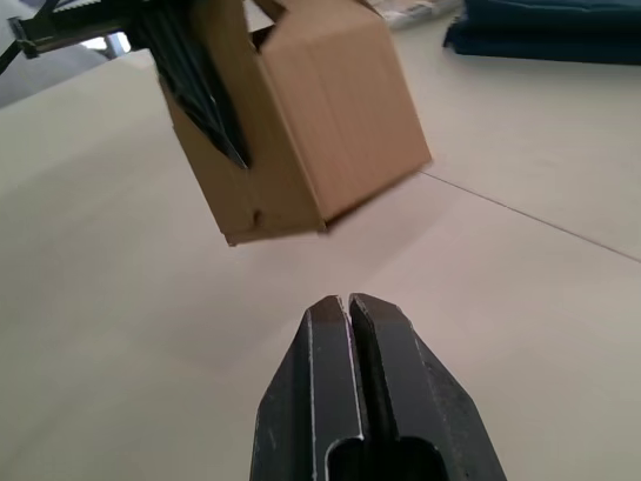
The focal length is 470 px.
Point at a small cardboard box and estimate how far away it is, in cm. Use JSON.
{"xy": [314, 82], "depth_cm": 17.2}
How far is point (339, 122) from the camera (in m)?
0.179
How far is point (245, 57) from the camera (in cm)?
16.5
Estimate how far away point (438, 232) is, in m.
0.300
